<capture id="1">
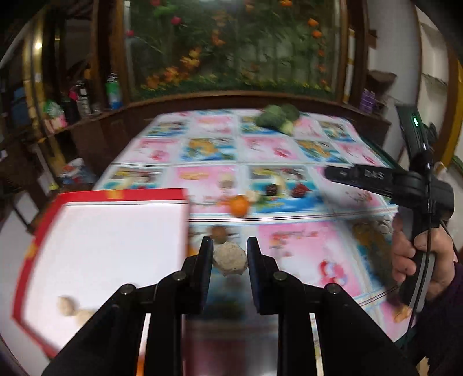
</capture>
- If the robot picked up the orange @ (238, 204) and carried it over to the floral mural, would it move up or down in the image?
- Up.
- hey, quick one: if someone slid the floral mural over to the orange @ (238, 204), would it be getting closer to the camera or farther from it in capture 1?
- Closer.
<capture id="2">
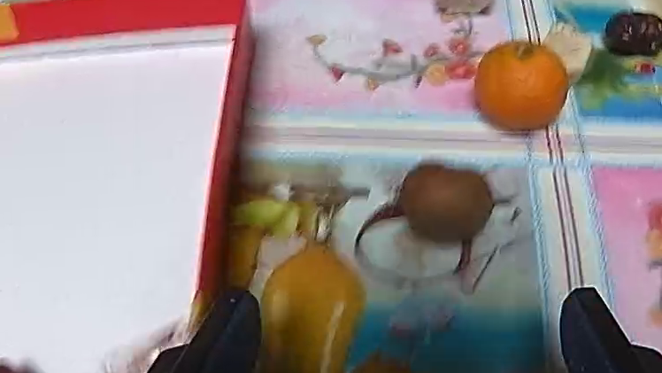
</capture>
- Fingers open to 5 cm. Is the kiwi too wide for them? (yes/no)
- No.
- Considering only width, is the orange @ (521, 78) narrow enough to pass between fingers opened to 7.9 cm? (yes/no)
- Yes.
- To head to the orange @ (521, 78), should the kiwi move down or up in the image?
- Up.
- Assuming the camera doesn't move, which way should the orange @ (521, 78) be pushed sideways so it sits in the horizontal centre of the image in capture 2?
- Left.
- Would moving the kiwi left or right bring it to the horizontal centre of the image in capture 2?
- Left.
